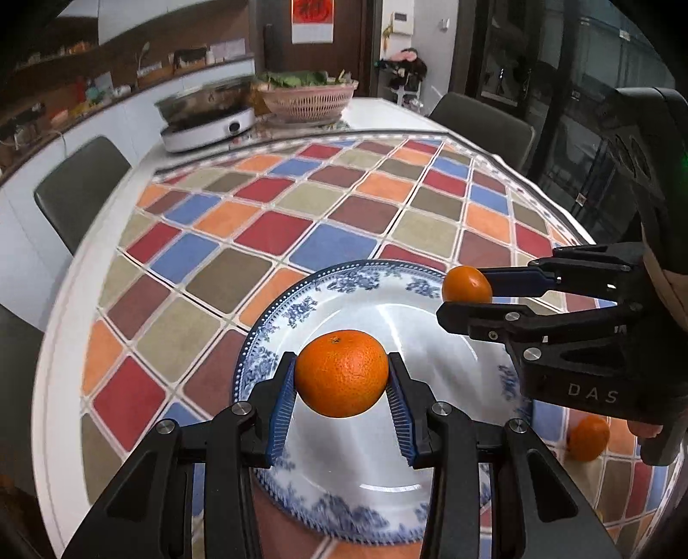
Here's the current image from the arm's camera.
Query: What distance is the larger orange located at 340,371 from the camera at?
A) 17 inches
B) 4 inches
C) 8 inches
D) 2 inches
Result: B) 4 inches
Query: Would a ruler show the larger orange located at 340,371 as wider than 0.9 inches?
A) Yes
B) No
Result: A) Yes
Query: The larger orange located at 340,371 is how far from the blue-and-white plate located at 342,476?
A) 4 inches
B) 2 inches
Result: A) 4 inches
